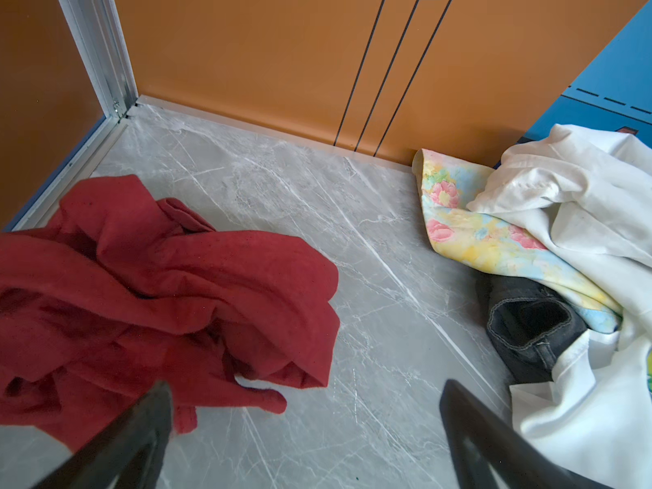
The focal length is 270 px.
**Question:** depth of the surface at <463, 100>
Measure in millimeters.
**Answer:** The surface at <463, 100> sits about 406 millimeters away.

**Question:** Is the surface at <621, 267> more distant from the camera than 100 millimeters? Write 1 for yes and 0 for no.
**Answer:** 1

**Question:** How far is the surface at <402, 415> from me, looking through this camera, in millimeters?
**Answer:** I'd estimate 259 millimeters.

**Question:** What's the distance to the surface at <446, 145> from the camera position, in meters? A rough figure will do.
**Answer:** 0.46 meters or so.

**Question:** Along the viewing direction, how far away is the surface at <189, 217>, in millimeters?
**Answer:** Roughly 214 millimeters from the viewpoint.

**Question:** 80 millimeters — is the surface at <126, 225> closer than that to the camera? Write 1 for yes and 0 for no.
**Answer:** 0

